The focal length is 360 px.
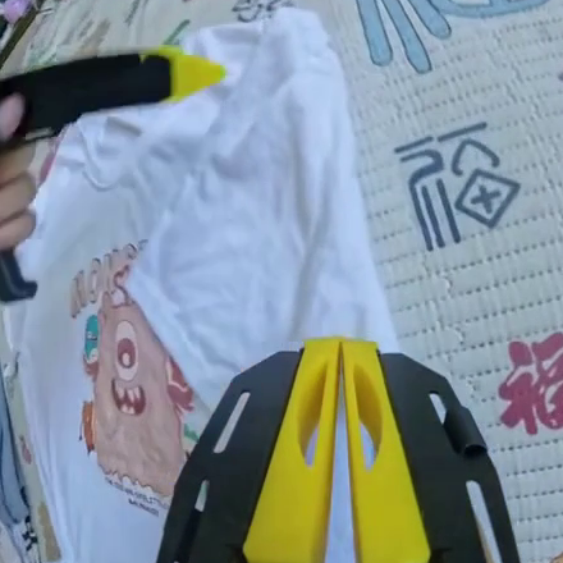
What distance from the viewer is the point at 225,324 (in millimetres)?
224

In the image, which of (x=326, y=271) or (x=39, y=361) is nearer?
(x=326, y=271)

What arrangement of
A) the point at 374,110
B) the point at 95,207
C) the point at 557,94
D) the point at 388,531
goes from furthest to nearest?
the point at 95,207 → the point at 374,110 → the point at 557,94 → the point at 388,531

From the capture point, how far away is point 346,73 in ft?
0.664

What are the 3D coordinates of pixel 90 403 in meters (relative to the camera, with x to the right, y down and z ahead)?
(-0.191, 0.109, 0.317)

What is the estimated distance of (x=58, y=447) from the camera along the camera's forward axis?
0.365m

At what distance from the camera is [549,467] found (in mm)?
115

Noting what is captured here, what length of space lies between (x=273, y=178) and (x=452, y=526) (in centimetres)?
20.2

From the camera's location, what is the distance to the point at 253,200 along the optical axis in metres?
0.224

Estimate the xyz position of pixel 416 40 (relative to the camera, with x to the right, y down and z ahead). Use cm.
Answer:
(7.1, -14.6, 18.1)

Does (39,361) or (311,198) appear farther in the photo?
(39,361)

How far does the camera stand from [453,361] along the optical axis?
0.149m

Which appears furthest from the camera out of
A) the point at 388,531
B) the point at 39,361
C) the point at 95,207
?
the point at 39,361

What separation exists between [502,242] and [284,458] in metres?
0.135

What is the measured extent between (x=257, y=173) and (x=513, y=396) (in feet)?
0.623

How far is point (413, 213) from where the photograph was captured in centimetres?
16.9

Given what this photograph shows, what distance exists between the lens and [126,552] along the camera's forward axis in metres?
0.283

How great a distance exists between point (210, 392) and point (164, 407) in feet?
0.169

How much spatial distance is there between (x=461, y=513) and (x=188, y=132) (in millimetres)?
290

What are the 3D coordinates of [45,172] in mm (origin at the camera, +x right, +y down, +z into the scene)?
(-342, -167, 464)

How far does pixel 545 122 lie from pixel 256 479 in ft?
0.630

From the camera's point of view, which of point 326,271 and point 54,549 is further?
point 54,549

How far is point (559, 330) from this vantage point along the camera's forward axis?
0.124 metres
